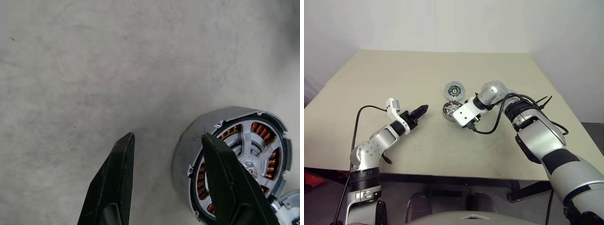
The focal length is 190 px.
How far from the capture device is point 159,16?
122mm

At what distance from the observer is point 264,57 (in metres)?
0.164

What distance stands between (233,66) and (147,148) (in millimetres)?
98

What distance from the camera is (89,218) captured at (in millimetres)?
57

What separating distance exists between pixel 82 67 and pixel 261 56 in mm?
152

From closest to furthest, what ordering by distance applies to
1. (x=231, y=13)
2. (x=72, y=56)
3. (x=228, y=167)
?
(x=228, y=167) → (x=72, y=56) → (x=231, y=13)

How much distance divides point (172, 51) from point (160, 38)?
1.2 cm

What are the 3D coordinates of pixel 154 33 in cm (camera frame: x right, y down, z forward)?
(0.5, -5.2, 12.2)

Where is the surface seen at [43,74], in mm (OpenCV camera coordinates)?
(-56, -21, 99)

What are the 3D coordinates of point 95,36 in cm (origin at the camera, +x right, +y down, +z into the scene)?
(-3.0, -4.4, 10.7)

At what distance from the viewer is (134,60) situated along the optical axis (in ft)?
0.389

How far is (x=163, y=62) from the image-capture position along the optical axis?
0.417ft

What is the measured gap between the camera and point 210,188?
3.35 inches

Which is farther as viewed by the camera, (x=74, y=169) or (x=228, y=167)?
(x=74, y=169)

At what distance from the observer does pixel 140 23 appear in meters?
0.118

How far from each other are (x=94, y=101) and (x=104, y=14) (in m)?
0.051

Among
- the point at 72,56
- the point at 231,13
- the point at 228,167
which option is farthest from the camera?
the point at 231,13

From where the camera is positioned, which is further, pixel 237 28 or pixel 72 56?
pixel 237 28

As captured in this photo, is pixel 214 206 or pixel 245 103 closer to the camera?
pixel 214 206

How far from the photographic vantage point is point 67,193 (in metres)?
0.113

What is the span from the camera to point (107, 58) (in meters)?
0.112

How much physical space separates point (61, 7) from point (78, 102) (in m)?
0.052

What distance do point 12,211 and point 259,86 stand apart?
0.207 meters
